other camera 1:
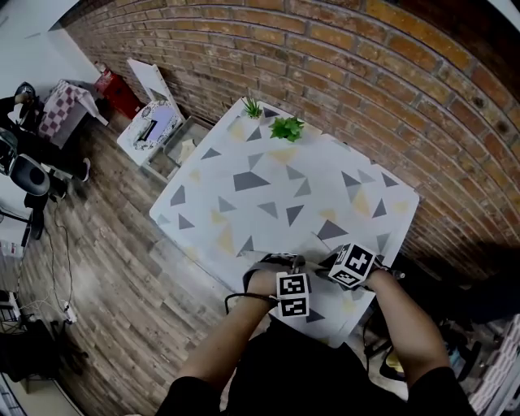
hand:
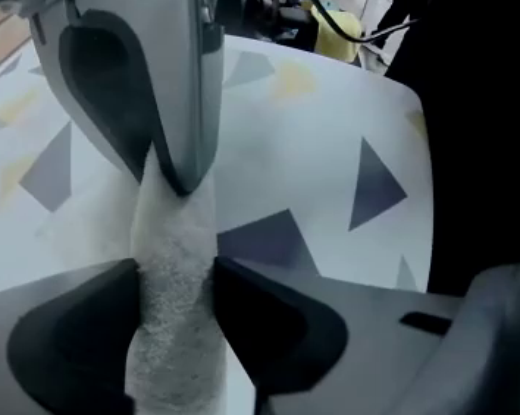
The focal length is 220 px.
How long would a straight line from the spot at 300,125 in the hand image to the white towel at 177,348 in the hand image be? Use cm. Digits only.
17.2
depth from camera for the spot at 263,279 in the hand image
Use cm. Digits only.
8.2
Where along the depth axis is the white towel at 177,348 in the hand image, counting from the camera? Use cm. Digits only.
9.4
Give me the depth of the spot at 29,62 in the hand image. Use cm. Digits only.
16.2
